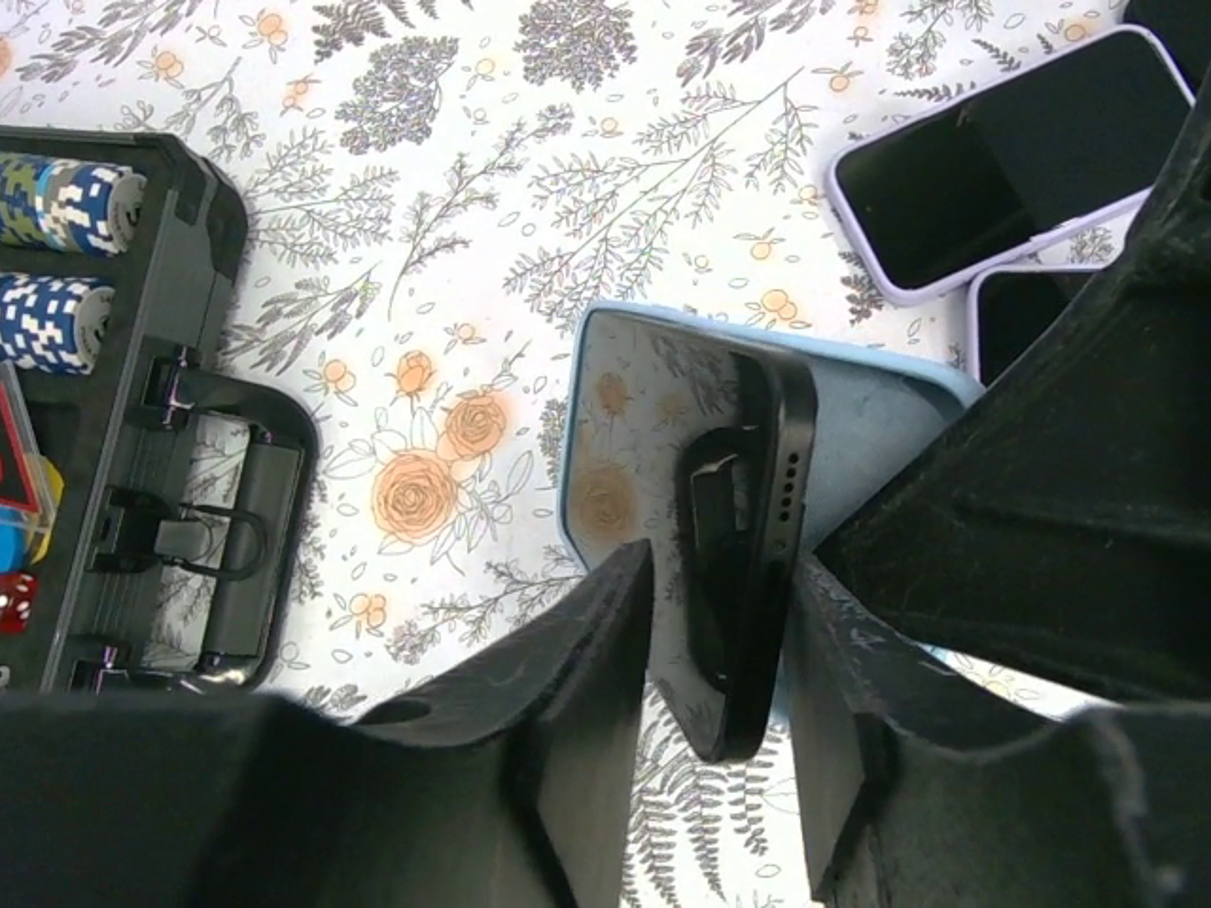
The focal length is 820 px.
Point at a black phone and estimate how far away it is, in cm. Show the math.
Pixel: (1034, 159)
Endpoints: (854, 241), (1187, 87)
Apparent span = sqrt((1187 - 854)**2 + (241 - 87)**2) = 367 px
Physical span ~ 15.4 cm
Distance = focal length * physical span / apparent span = 820 * 15.4 / 367 = 34.4 cm
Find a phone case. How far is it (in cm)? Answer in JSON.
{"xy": [899, 294], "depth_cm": 33.6}
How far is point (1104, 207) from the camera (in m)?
0.33
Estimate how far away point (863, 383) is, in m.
0.15
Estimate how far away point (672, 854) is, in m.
0.32
